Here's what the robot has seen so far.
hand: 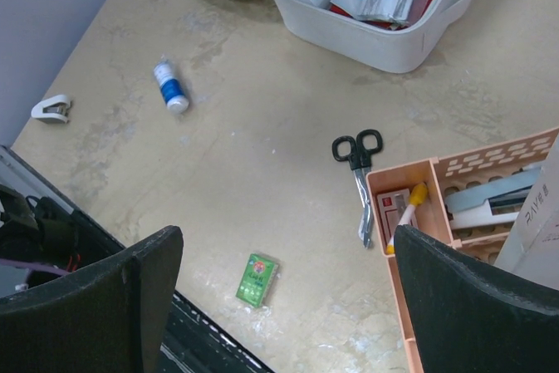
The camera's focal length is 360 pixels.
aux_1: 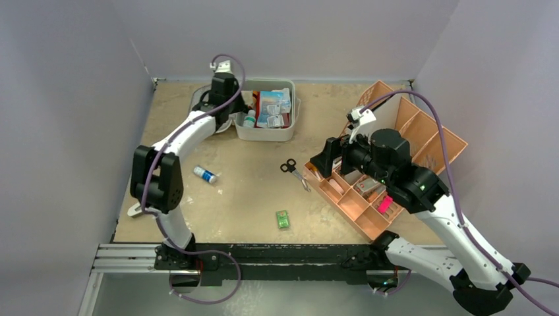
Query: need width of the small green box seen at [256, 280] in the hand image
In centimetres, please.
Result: Measured across, the small green box seen at [256, 280] in the hand image comes to 3.6 cm.
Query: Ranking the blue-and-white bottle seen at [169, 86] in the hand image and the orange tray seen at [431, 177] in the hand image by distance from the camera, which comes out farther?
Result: Of the blue-and-white bottle seen at [169, 86] in the hand image and the orange tray seen at [431, 177] in the hand image, the one with the larger depth is the blue-and-white bottle.
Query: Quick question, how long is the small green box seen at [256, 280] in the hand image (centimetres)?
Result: Lengthwise, the small green box seen at [256, 280] in the hand image comes in at around 6.0 cm.
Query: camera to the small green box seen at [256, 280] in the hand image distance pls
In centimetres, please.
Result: From where the picture was taken, the small green box seen at [256, 280] in the hand image is about 44.2 cm away.
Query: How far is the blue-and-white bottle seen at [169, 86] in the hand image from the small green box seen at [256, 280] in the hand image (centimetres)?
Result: The segment joining the blue-and-white bottle seen at [169, 86] in the hand image and the small green box seen at [256, 280] in the hand image has a length of 31.8 cm.
